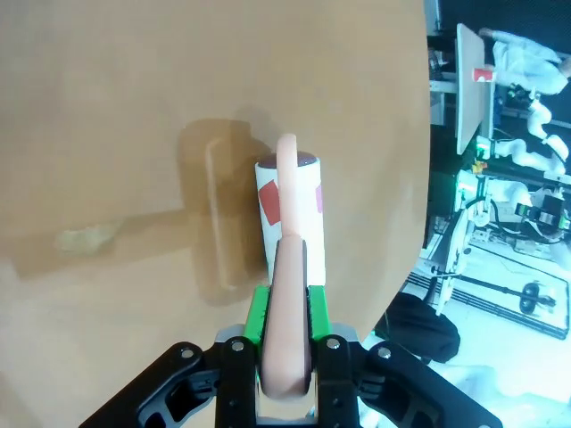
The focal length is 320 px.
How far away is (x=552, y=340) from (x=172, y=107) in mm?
3759

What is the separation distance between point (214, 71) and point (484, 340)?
11.258 feet

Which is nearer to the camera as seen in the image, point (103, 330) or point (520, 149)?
point (103, 330)

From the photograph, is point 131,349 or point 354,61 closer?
point 131,349

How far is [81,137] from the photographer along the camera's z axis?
0.13m

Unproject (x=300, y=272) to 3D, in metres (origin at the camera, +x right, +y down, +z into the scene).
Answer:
(0.007, 0.023, 0.141)

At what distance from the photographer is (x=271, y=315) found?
0.12 m

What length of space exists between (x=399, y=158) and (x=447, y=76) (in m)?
1.66

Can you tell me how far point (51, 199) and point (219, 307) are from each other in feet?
0.47

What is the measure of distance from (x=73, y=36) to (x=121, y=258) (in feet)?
0.39

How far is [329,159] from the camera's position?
0.31 metres

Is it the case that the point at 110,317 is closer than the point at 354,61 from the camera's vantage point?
Yes

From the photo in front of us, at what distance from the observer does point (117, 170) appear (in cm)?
15.1

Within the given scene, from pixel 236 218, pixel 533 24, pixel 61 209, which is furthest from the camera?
pixel 533 24

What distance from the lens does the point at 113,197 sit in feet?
0.50

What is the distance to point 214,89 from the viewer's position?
0.19 meters

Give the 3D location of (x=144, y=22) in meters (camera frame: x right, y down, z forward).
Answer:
(-0.074, -0.104, 0.138)

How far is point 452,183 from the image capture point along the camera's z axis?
142.5cm

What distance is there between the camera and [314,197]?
0.20 metres

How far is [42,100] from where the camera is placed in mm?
110

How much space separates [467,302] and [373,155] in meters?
3.36

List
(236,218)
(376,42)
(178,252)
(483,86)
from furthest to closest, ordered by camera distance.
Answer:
(483,86), (376,42), (236,218), (178,252)

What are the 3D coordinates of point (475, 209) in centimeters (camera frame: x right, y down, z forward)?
(124.4, -5.9, 186.7)
